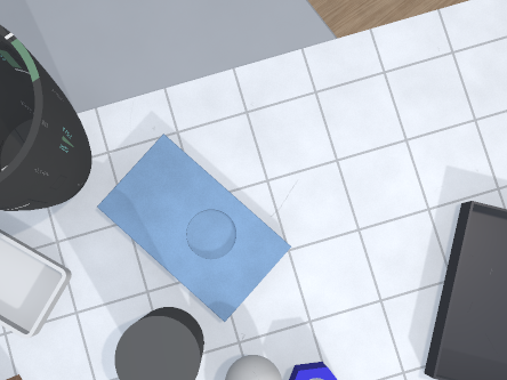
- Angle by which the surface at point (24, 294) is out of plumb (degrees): 90°
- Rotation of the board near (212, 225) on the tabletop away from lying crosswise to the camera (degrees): 41°
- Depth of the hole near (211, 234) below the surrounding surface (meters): 0.003 meters
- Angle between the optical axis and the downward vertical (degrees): 9°
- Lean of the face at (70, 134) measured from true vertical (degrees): 3°
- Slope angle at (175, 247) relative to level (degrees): 0°
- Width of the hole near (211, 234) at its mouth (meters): 0.033 meters
